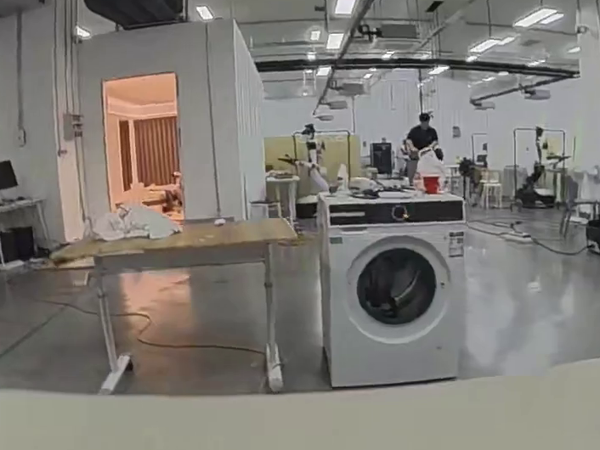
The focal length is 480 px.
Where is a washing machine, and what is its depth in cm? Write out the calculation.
Location: (393, 247)
Endpoints: (321, 291), (464, 284)
Size in pixels = sqrt((464 - 321)^2 + (291 - 284)^2) = 143 px
Actual size ≈ 61.7 cm
Distance from the camera = focal length * actual size / size in pixels = 480 * 61.7 / 143 = 207.1 cm
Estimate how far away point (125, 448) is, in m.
0.754
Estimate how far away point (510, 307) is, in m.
3.108
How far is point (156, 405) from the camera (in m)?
0.903
